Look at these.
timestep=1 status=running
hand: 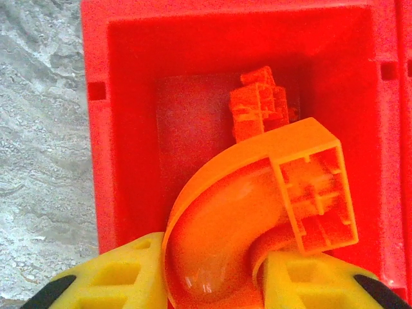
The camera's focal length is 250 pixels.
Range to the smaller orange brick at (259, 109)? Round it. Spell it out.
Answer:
Five inches.
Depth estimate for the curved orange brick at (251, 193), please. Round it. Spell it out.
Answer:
Three inches.
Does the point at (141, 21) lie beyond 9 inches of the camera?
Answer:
No.
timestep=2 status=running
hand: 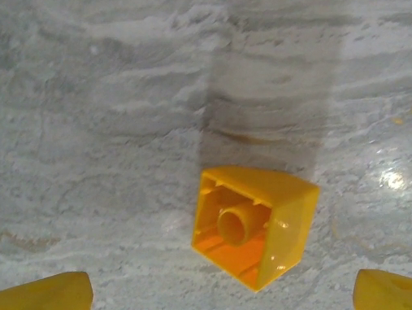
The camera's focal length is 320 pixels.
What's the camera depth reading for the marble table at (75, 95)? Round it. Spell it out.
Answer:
Four inches.
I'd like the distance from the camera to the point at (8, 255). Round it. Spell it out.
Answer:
Five inches.
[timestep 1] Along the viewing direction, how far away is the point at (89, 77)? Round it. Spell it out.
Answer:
Four inches.
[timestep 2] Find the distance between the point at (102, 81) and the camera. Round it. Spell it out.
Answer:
Four inches.
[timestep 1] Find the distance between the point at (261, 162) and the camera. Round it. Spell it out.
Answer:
Three inches.
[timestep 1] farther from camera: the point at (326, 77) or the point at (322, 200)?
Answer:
The point at (326, 77).
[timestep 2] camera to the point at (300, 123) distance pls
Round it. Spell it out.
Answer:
Five inches.
